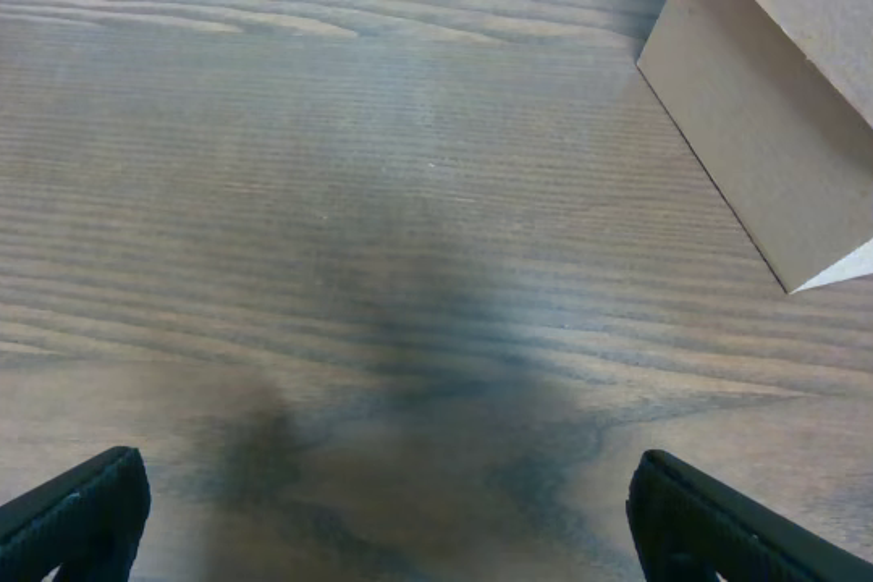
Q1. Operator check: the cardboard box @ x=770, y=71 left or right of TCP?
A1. Right

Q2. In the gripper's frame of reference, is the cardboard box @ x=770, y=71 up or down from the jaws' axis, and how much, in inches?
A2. 2.4 inches up

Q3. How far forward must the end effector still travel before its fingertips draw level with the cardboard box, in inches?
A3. 5.2 inches

